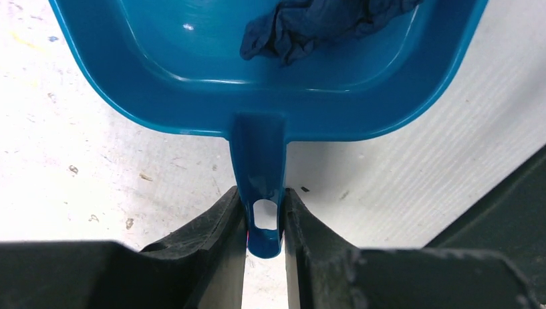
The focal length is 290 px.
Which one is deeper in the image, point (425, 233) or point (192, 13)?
point (425, 233)
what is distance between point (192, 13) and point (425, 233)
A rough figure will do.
around 153 millimeters
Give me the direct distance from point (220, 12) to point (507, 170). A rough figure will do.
around 139 millimeters
